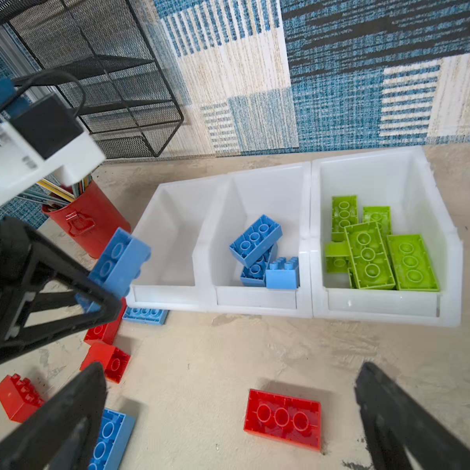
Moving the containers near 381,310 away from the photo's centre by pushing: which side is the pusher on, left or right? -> left
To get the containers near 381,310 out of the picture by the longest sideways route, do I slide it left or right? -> left
